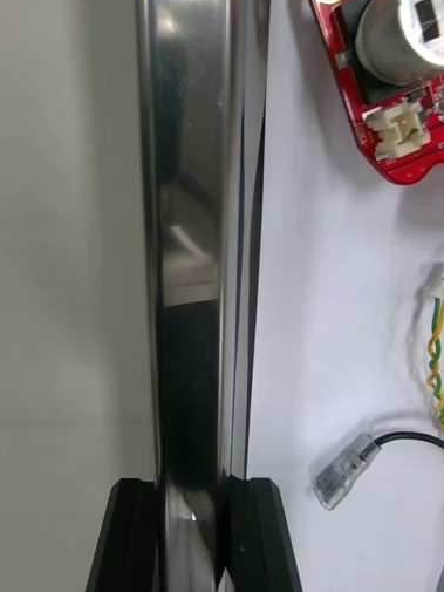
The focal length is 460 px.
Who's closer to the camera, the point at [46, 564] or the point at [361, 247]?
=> the point at [361, 247]
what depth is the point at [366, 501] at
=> about 15.5 cm
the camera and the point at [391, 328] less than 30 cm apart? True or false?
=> true
